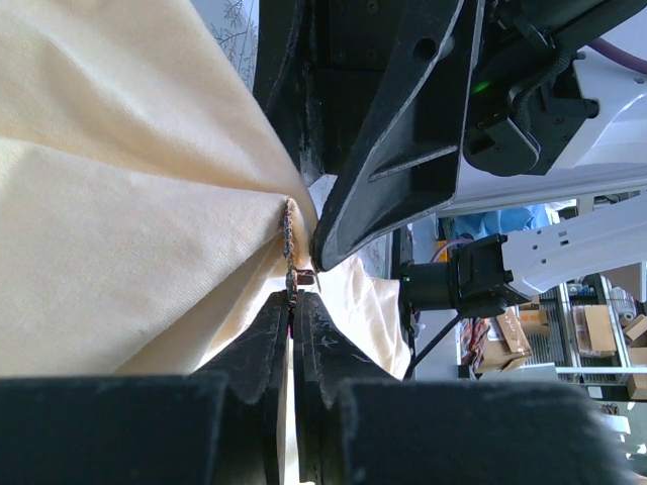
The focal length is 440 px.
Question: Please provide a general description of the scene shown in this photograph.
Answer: Black gripper jaws reach in from the bottom of the view toward a fold of cream-coloured fabric, with a second black gripper positioned close by. White and black robotic arm parts extend from the right. Shelves holding cardboard boxes are visible in the background.

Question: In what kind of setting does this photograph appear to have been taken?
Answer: It appears to have been taken indoors, in a workspace with storage shelving in the background.

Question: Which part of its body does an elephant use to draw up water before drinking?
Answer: An elephant uses its trunk to draw up water, which it then releases into its mouth.

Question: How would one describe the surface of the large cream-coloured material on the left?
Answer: It appears plain and softly textured, with broad folds running across it.

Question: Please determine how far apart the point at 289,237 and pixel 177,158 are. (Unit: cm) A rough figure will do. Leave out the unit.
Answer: 5

